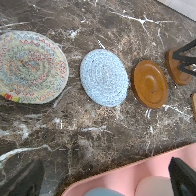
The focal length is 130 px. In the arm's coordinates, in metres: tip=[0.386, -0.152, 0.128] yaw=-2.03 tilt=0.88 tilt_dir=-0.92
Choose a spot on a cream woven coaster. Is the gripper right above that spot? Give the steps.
Cream woven coaster: pixel (26, 66)
Going straight down, the gripper lands at: (68, 151)
Offset right in the picture: about -0.072 m
Offset up in the picture: about 0.109 m
Picture right, in the arm's axes = (cos(yaw), sin(yaw)) = (cos(-2.03), sin(-2.03)) = (-0.443, -0.896)
Picture up, in the arm's axes = (-sin(yaw), cos(yaw)) = (0.896, -0.443)
Move = offset right * picture right + offset up * picture up = -0.072 * (-0.443, -0.896) + 0.109 * (0.896, -0.443) = (0.130, 0.016) m
Goal = tip + move = (0.386, -0.152) + (0.130, 0.016) = (0.516, -0.136) m
Distance to move = sqrt(0.130^2 + 0.016^2) = 0.131 m
Lined up (within 0.02 m)? 0.131 >= 0.02, so no
